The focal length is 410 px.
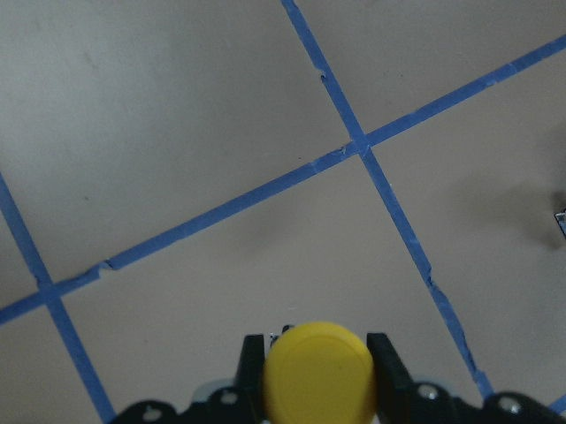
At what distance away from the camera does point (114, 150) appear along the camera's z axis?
289 millimetres

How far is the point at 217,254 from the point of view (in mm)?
289

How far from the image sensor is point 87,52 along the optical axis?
0.958 feet

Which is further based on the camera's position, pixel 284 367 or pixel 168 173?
pixel 168 173

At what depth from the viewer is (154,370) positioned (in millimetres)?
280

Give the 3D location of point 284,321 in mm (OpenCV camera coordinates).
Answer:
(0, 78, 290)

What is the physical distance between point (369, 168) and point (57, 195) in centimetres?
22.1

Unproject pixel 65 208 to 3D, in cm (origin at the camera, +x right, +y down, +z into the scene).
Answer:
(-15.1, -0.3, 28.3)

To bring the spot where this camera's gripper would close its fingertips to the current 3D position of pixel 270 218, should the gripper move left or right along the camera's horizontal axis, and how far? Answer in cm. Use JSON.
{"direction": "left", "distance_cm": 2.2}

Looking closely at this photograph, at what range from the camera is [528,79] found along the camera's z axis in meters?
0.320

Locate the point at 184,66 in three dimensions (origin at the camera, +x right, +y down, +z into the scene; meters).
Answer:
(-0.073, -0.105, 0.297)

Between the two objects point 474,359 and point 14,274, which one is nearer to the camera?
point 14,274

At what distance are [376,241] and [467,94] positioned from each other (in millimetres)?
134

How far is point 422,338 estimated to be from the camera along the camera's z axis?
0.975 ft

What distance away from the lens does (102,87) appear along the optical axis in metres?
0.291

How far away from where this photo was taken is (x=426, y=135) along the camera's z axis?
1.014 ft

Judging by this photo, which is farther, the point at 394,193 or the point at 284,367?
the point at 394,193

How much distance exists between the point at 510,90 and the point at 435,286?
0.535ft

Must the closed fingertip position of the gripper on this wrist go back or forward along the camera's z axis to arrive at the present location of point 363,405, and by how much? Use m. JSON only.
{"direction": "back", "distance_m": 0.024}

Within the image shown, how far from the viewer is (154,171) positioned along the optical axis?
29.0 cm

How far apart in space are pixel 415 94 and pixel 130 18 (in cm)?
21.6

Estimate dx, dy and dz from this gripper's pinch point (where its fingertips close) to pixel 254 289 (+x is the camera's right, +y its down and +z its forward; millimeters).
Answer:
(-33, -3, 130)

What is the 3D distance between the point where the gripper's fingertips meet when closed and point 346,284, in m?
0.139

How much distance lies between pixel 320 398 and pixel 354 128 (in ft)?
0.698

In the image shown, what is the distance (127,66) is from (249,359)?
241 millimetres
